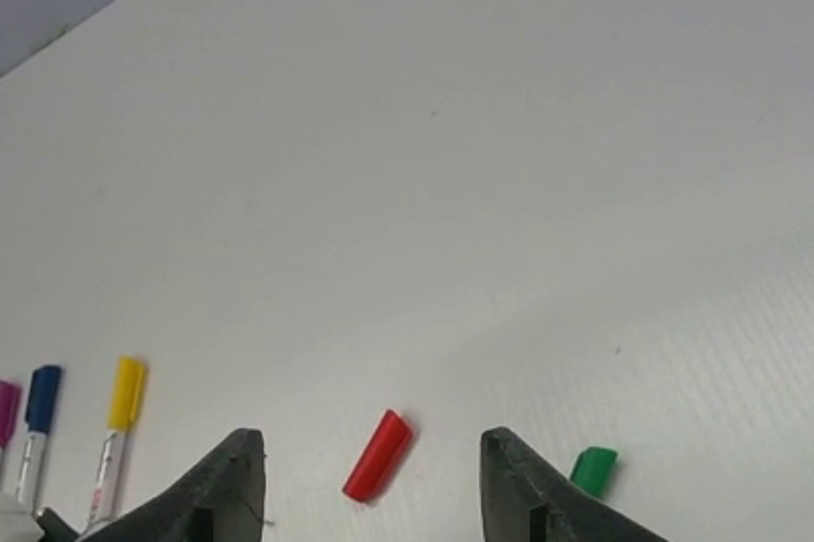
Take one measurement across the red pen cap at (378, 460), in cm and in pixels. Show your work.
Actual size: about 4.0 cm
Edge pixels: (356, 501), (402, 419)
Size in pixels = sqrt((402 - 356)^2 + (501 - 419)^2) = 94 px
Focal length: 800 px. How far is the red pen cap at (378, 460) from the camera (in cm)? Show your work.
Distance = focal length * actual size / size in pixels = 800 * 4.0 / 94 = 34.0 cm
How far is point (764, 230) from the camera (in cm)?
30.7
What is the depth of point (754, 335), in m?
0.294
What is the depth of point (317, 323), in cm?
39.2
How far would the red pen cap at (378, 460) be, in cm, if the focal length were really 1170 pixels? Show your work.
Distance = focal length * actual size / size in pixels = 1170 * 4.0 / 94 = 49.8 cm
